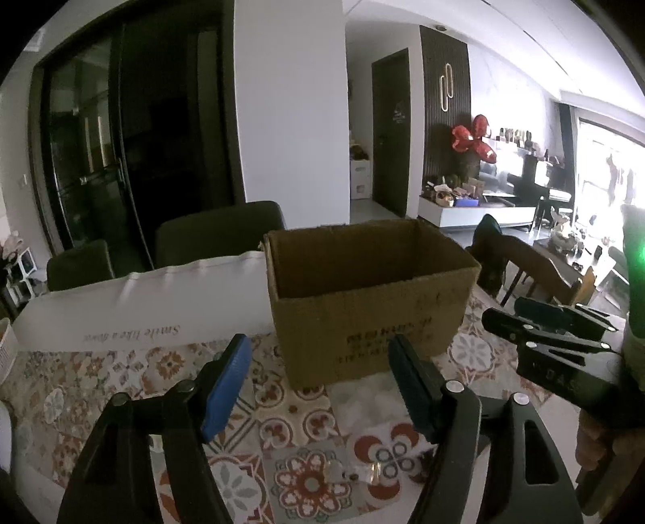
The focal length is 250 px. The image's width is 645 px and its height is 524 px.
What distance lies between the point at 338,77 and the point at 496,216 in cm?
229.6

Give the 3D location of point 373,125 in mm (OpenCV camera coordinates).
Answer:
(758, -2073, 2959)

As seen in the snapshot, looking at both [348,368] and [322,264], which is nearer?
[348,368]

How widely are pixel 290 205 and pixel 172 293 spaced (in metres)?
0.988

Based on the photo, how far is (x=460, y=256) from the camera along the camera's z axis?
27.4 cm

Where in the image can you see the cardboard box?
[371,298]

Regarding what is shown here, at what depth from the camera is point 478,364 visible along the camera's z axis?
293 mm

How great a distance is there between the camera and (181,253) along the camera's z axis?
1.943 ft

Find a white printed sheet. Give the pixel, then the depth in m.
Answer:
[137, 306], 0.437 m

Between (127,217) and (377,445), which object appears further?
(127,217)

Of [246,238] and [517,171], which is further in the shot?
[517,171]

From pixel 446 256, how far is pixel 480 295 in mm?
205

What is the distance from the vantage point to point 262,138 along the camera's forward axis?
1113 millimetres

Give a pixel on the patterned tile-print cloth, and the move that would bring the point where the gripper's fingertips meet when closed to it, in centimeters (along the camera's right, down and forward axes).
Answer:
[290, 407], offset (-3.5, 12.7, 13.8)

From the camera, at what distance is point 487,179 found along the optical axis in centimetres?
231.8

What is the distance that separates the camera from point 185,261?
0.597 metres

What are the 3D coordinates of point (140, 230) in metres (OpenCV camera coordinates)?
(-1.141, -0.276, 1.259)

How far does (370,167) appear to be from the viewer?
3284mm

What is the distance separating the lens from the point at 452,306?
25.6 centimetres

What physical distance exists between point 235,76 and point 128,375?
4.280ft
